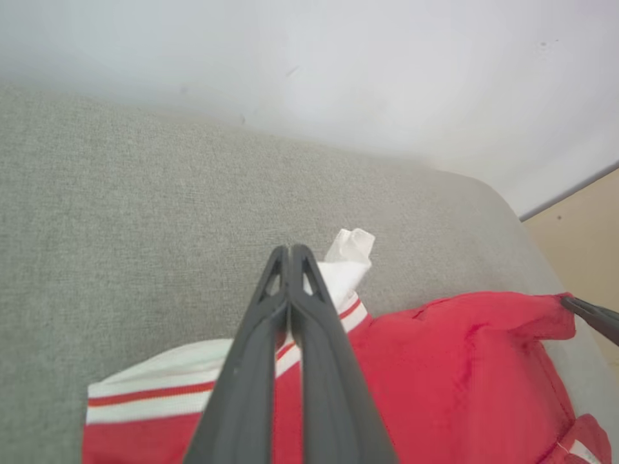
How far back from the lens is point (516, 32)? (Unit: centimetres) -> 49.3 centimetres.
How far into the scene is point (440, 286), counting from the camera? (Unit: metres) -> Depth: 0.341 metres.
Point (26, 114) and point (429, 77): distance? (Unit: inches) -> About 20.9 inches, straight-line.
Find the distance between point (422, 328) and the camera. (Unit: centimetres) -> Roughly 28.4 centimetres from the viewpoint.
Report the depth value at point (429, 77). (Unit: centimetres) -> Approximately 52.0 centimetres.
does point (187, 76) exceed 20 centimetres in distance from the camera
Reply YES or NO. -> YES.
